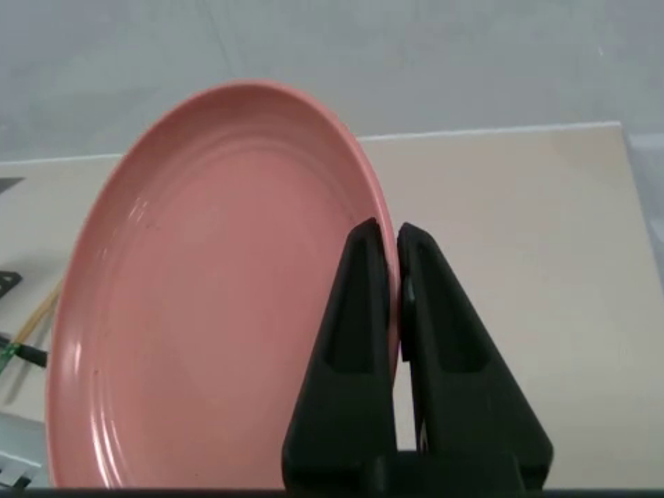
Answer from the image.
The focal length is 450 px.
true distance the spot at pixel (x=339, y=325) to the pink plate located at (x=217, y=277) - 0.092 meters
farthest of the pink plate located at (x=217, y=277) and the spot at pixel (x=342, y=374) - The pink plate located at (x=217, y=277)
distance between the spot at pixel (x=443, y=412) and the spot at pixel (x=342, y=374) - 0.018 meters
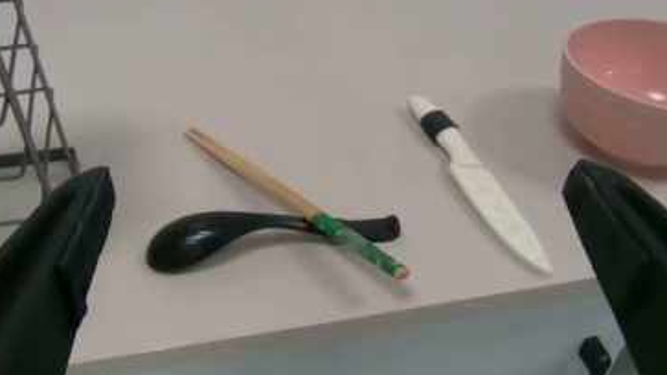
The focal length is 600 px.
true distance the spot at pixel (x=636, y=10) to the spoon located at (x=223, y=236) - 0.595 meters
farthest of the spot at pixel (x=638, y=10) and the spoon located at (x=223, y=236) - The spot at pixel (x=638, y=10)
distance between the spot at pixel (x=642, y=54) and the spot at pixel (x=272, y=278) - 0.371 meters
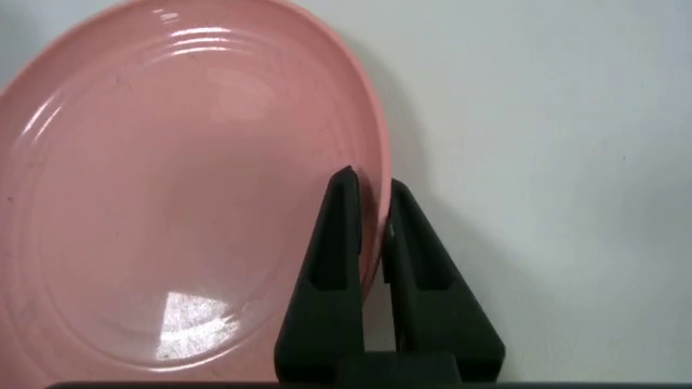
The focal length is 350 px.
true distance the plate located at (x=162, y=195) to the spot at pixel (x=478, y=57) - 0.135 meters
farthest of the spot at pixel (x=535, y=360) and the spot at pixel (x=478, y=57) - The spot at pixel (x=478, y=57)
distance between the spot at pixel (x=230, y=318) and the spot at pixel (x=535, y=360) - 0.100 meters
